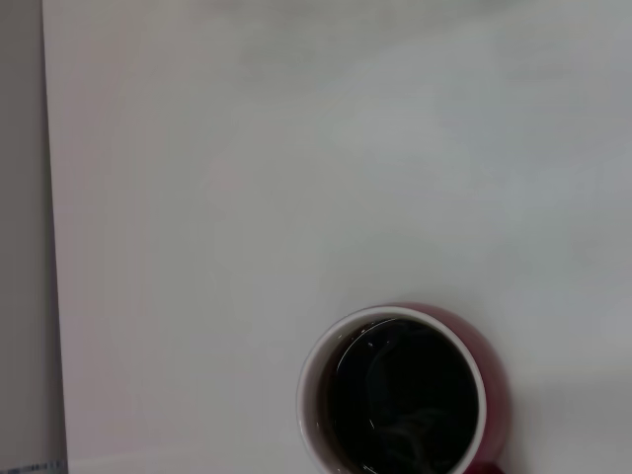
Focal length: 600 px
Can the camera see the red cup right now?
Yes
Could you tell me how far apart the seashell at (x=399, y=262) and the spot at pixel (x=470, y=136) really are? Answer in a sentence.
I'd need a view that shows the seashell, and this one doesn't.
